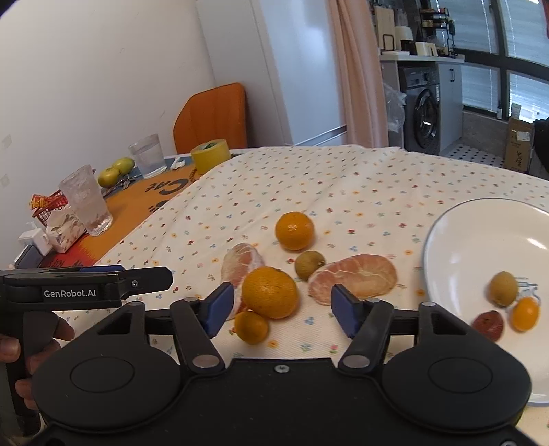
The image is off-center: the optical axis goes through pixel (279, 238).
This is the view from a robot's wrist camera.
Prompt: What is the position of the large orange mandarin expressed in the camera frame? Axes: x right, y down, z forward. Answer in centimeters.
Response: (-0.9, 4.8, 18.1)

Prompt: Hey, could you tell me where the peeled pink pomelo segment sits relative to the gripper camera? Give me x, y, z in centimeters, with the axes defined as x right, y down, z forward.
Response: (-3.8, 3.3, 23.0)

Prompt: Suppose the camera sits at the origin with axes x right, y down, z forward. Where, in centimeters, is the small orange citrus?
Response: (-2.2, 7.3, 17.5)

